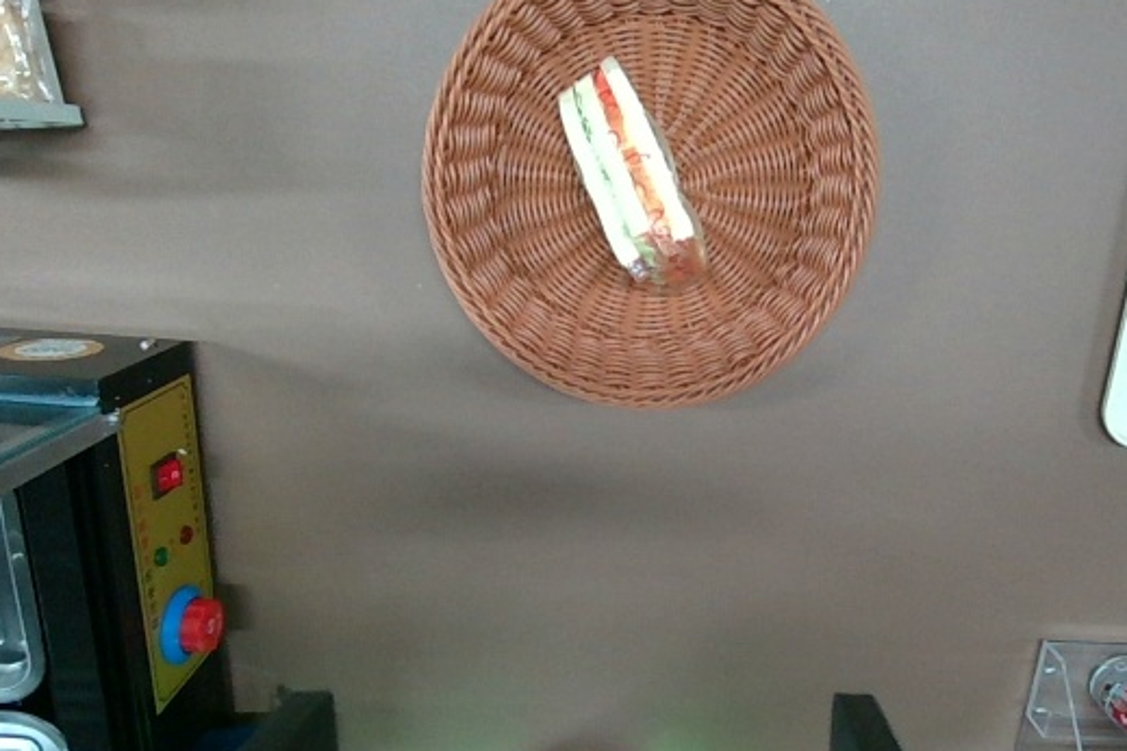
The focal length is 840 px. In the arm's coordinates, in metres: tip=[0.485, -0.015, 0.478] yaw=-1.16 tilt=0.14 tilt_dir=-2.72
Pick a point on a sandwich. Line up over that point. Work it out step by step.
Sandwich: pixel (630, 170)
Where the gripper would land: (630, 314)
Gap right in the picture ≈ 0.003 m
Gap up in the picture ≈ 0.100 m
Picture right, in the arm's axes = (cos(yaw), sin(yaw)) = (cos(-1.16), sin(-1.16)) = (0.399, -0.917)
Picture up, in the arm's axes = (-sin(yaw), cos(yaw)) = (0.917, 0.399)
Move = gap right × picture right + gap up × picture up = 0.003 × (0.399, -0.917) + 0.100 × (0.917, 0.399) = (0.093, 0.037) m
New position = tip + move = (0.485, -0.015) + (0.093, 0.037) = (0.578, 0.022) m
Length of the move = √(0.093² + 0.037²) = 0.100 m
Lined up to begin with (within 0.02 m)? 0.100 ≥ 0.02, so no
